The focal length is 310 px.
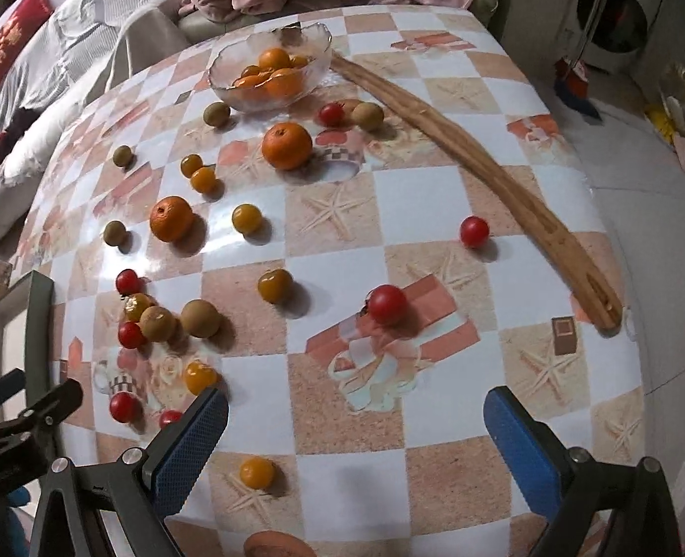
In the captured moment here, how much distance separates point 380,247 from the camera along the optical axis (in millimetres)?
198

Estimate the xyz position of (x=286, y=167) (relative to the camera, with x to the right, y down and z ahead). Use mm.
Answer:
(-43, -84, 218)

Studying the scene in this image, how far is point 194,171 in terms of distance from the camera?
23.4 cm

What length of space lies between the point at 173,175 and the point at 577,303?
1.170 feet

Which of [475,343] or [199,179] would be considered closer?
[475,343]

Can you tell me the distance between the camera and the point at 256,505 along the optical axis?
0.494 feet

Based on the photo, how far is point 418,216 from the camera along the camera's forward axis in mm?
202

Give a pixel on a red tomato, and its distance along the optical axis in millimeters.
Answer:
[387,303], 165 millimeters

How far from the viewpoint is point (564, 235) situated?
17.2 cm

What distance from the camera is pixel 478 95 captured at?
0.780 feet

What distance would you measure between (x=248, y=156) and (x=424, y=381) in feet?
0.735

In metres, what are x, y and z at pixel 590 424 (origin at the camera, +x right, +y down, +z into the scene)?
(0.166, 0.094, 0.135)

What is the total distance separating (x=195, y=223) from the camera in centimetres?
22.6

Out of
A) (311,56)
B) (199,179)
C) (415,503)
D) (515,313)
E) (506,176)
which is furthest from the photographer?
(311,56)

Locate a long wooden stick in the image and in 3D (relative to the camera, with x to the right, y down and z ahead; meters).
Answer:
[486,158], at (0.107, -0.092, 0.200)

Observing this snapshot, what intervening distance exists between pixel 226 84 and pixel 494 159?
26.8 cm

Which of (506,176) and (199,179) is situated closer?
(506,176)

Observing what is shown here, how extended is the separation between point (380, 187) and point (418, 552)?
251 mm

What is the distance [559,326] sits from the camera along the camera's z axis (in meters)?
0.163
